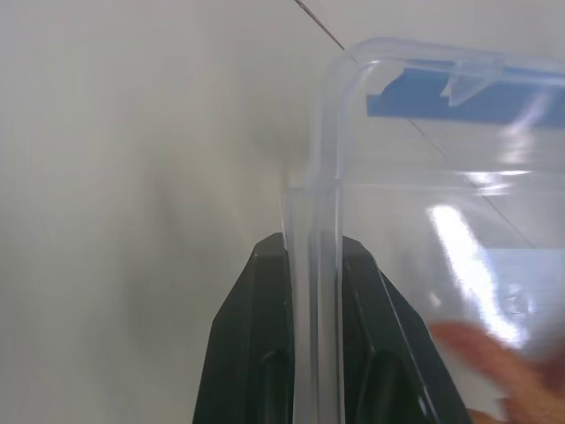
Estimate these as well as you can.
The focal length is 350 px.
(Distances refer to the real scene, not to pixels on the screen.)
Work out how far the spot at pixel (191, 194) is from the spot at pixel (342, 345). No need to be exact. Write numbers in words.
Seven centimetres
Who is nearer to the camera, the spot at pixel (175, 145) or the spot at pixel (342, 345)?
The spot at pixel (342, 345)
What depth does the camera see the spot at pixel (191, 194) at? No need to be exact. Write numbers in words.
Twelve centimetres
distance camera the spot at pixel (179, 150)
No need to be exact. Write numbers in words.
Twelve centimetres
How far apart are the spot at pixel (131, 286) and the spot at pixel (175, 145) in real space, point to point? No need to be exact. Write numbers in words.
Five centimetres
Tell me the distance from the camera to the spot at pixel (244, 332). No need to be exact. Write numbers in words.
Six centimetres
Say the depth of the spot at pixel (78, 268). No need to be exact. Write numbers in words.
Eleven centimetres
The spot at pixel (131, 286) is how far from the camera? No need to be exact. Write numbers in words.
Eleven centimetres
